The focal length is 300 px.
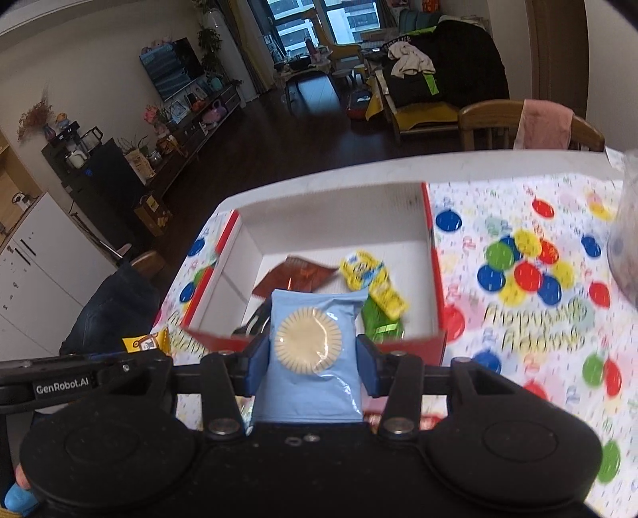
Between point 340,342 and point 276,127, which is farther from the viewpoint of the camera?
point 276,127

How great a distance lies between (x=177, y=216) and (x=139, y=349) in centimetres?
240.7

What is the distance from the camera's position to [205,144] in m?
3.317

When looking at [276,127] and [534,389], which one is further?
[276,127]

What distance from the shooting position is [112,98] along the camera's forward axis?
2024mm

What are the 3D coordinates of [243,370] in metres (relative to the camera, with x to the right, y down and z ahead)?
(-0.025, 0.036, 0.102)

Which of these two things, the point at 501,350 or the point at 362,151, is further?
the point at 362,151

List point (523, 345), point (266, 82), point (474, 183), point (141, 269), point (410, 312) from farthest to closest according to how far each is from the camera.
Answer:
point (266, 82), point (141, 269), point (474, 183), point (410, 312), point (523, 345)

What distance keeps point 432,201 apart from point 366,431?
47.6cm

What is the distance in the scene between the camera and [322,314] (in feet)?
0.477

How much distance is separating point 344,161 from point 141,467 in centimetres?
213.4

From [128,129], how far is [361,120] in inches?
89.19

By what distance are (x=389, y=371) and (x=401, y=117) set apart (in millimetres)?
2010

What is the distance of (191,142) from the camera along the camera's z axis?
282.0 centimetres

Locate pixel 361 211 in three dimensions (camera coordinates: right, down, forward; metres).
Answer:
(0.066, -0.084, 0.400)

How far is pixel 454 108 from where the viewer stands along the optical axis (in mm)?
1568

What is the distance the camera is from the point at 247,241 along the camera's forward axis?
0.459m

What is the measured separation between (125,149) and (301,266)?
2.834 m

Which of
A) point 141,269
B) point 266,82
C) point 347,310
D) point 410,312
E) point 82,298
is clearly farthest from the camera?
point 266,82

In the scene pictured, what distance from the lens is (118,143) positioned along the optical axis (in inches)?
85.79

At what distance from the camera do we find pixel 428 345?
0.232 meters

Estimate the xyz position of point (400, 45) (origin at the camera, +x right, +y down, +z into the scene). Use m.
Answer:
(0.553, -1.436, 1.419)

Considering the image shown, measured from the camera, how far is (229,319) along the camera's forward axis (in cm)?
40.2
